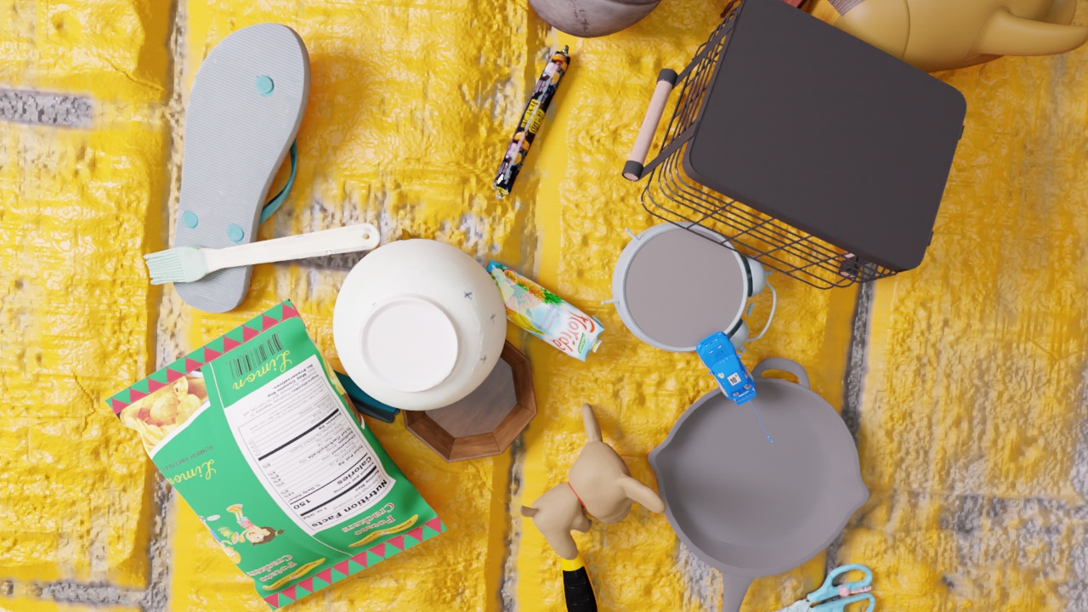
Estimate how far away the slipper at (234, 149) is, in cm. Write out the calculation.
Edges: (273, 23), (183, 301)
Real size across the line of sight ≈ 26.5 cm
Apparent size = √((273 − 183)² + (301 − 23)²) = 292 px
Focal length ≈ 780 px
Distance from the camera = focal length × real size / apparent size = 780 × 26.5 / 292 = 70.8 cm
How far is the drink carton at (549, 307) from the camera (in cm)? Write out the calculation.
Edges: (486, 269), (599, 336)
Real size across the line of sight ≈ 12.3 cm
Apparent size = √((599 − 486)² + (336 − 269)²) = 131 px
Distance from the camera = focal length × real size / apparent size = 780 × 12.3 / 131 = 73.2 cm
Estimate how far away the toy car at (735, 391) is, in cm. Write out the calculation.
Edges: (705, 337), (772, 441)
Real size across the line of sight ≈ 11.1 cm
Apparent size = √((772 − 705)² + (441 − 337)²) = 124 px
Distance from the camera = focal length × real size / apparent size = 780 × 11.1 / 124 = 69.8 cm
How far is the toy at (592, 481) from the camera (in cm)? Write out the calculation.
Edges: (582, 404), (664, 511)
Real size across the line of sight ≈ 12.4 cm
Apparent size = √((664 − 582)² + (511 − 404)²) = 135 px
Distance from the camera = focal length × real size / apparent size = 780 × 12.4 / 135 = 71.6 cm
